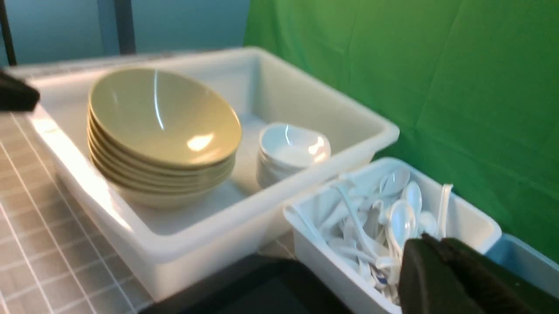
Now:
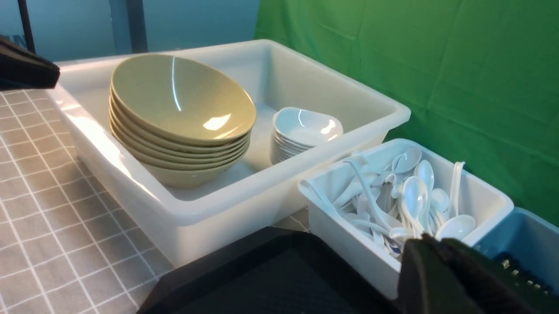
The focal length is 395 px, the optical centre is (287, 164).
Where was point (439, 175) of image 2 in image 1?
[428, 196]
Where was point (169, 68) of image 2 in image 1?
[151, 84]
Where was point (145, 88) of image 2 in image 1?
[125, 107]
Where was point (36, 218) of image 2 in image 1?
[9, 244]
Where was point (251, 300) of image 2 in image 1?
out of view
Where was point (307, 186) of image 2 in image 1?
[292, 212]
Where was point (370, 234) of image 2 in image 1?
[356, 263]
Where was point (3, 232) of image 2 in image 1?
out of view
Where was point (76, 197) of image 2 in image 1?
[53, 219]
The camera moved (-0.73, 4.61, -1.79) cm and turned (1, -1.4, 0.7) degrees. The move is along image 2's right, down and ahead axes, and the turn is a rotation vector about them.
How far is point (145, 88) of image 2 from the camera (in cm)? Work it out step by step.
Same point in image 1: (125, 107)
Lens distortion: small
Corrected for the turn = (125, 107) rotated by (-1, 1.4, -0.7) degrees = (136, 116)
Shift in y = 116 − 88 = 28 px
Pixels from centre = 116 − 164 = -48 px
Depth = (focal length × move down − pixels from centre × move ahead) / shift = (395 × 4.61 − (-48) × (-1.79)) / 28 = (1820.95 − 85.92) / 28 = 1735.03 / 28 = 62.0 cm
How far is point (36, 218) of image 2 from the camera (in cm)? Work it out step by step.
Same point in image 1: (9, 244)
Lens distortion: small
Corrected for the turn = (9, 244) rotated by (-1, 1.4, -0.7) degrees = (23, 253)
Shift in y = 253 − 218 = 35 px
Pixels from centre = 253 − 164 = 89 px
Depth = (focal length × move down − pixels from centre × move ahead) / shift = (395 × 4.61 − 89 × (-1.79)) / 35 = (1820.95 − (-159.31)) / 35 = 1980.26 / 35 = 56.6 cm
